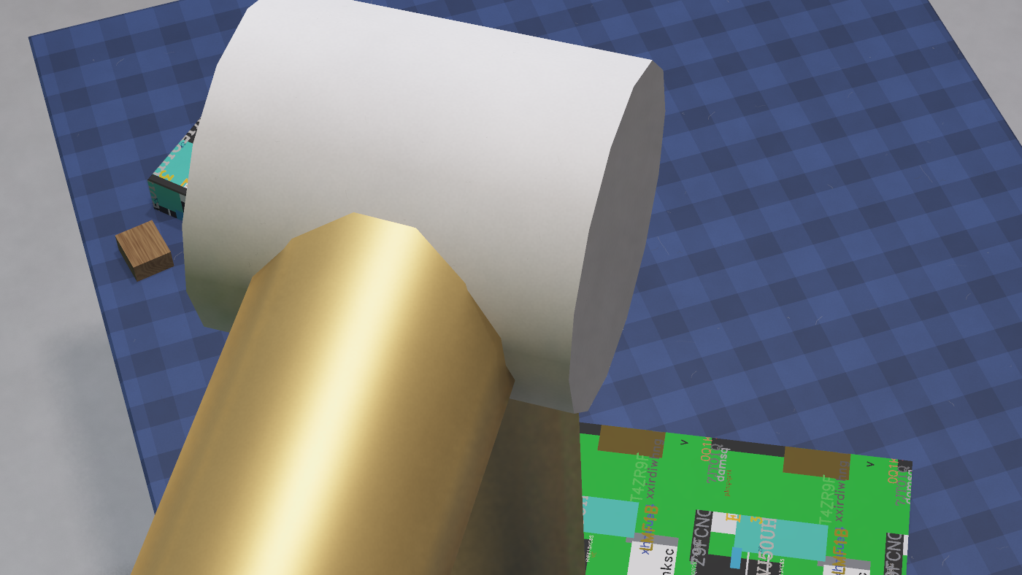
the depth at the block at pixel 144,250?
1: 129 cm
2: 27 cm
3: 60 cm
-> 1
Kindly provide the distance between the spot at pixel 167,175 and the block at pixel 144,250.
1: 5 cm
2: 3 cm
3: 2 cm
-> 1
How far off is the spot at pixel 547,440 from whoever took this picture?
1: 66 cm
2: 101 cm
-> 1
the depth at the spot at pixel 734,516?
1: 74 cm
2: 117 cm
3: 46 cm
-> 2
how far away is the spot at pixel 547,440 from the spot at pixel 189,132
1: 336 cm
2: 155 cm
3: 71 cm
-> 3
What's the camera's distance to the spot at pixel 167,175?
1: 131 cm
2: 191 cm
3: 279 cm
-> 1
